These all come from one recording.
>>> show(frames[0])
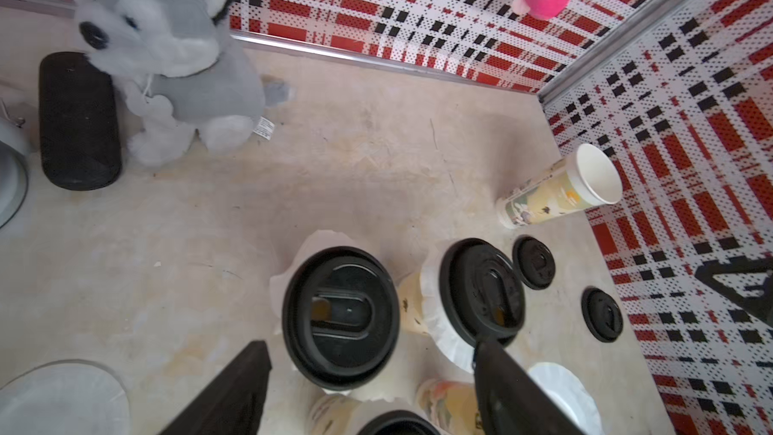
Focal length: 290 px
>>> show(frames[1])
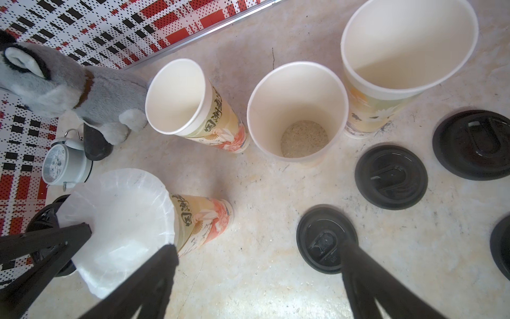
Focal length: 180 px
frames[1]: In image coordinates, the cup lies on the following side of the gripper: right.
